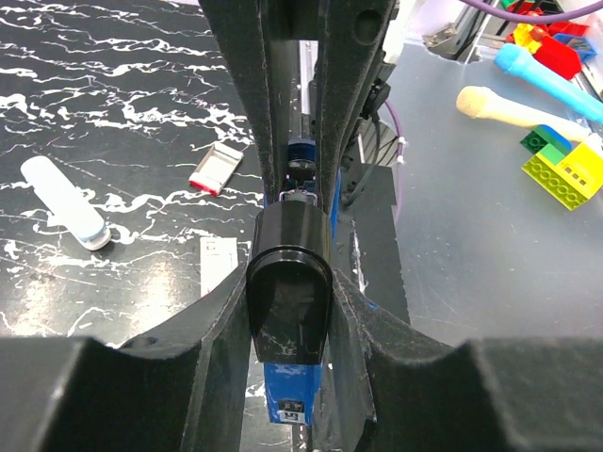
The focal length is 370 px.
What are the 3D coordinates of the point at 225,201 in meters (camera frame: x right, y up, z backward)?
(-0.083, 0.033, -0.447)

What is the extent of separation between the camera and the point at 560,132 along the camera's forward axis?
60.2 cm

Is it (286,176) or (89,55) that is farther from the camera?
(89,55)

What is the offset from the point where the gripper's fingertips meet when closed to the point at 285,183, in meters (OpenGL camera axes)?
(-0.002, 0.037, -0.002)

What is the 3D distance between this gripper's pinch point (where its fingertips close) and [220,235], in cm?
28.7

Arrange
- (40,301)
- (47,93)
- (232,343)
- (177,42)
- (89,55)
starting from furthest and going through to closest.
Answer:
(177,42) → (89,55) → (47,93) → (40,301) → (232,343)

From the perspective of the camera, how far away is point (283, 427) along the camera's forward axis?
343mm

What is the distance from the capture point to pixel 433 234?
484 millimetres

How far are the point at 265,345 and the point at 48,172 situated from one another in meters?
0.378

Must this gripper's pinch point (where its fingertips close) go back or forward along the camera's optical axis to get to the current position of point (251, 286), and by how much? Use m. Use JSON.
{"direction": "back", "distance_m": 0.036}

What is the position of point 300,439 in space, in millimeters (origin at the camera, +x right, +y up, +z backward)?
(5, -197, -342)

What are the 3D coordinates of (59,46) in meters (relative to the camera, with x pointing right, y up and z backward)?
(-0.331, 0.257, -0.514)

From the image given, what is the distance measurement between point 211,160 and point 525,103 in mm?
575

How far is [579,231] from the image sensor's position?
1.767 feet

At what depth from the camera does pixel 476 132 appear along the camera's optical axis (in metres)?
0.597

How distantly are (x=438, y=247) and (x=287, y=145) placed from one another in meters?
0.377

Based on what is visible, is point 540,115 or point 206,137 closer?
point 206,137

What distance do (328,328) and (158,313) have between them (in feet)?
1.076

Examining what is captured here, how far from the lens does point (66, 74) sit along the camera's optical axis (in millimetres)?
493

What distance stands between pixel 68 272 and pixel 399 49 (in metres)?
0.424

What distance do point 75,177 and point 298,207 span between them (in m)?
0.400

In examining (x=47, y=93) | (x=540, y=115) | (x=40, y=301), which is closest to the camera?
(x=40, y=301)

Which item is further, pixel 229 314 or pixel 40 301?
pixel 40 301

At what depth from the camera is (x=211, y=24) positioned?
0.355 ft

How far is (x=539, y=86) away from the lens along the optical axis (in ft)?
2.213

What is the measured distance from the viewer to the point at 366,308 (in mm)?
96

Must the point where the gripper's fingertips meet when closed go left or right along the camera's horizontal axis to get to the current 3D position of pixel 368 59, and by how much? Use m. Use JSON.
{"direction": "right", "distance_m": 0.024}
